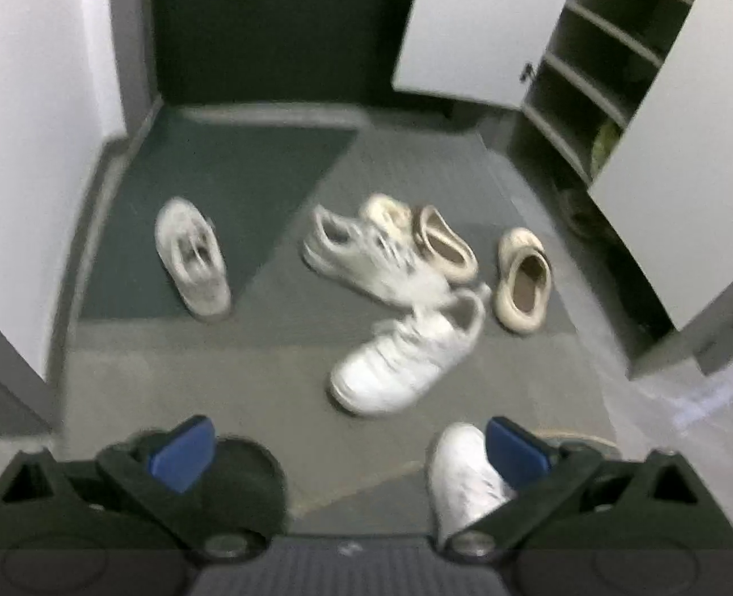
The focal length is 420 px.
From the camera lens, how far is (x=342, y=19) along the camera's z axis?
3.077 ft

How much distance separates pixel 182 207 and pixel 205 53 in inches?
20.25

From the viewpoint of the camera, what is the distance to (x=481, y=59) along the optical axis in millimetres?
913

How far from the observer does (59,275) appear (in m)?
0.585

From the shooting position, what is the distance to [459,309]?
66.8cm

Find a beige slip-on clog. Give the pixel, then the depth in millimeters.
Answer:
[447,243], 812 millimeters

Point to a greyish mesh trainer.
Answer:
(195,257)

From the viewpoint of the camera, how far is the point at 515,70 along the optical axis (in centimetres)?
94.3

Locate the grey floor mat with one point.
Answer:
(140, 377)

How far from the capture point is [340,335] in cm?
70.0

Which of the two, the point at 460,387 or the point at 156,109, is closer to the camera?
the point at 460,387

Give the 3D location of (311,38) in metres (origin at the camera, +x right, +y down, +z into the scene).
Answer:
(-0.139, -0.696, 0.964)

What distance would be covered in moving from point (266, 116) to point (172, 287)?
1.993ft

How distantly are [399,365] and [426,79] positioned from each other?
736mm

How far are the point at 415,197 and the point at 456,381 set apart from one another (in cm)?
46.2

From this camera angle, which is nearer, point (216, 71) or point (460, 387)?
point (460, 387)

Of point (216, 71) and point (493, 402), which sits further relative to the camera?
point (216, 71)

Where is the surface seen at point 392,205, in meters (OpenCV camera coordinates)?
(0.052, -0.182, 0.816)

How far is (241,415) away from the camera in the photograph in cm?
58.5

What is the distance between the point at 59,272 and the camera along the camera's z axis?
585 millimetres
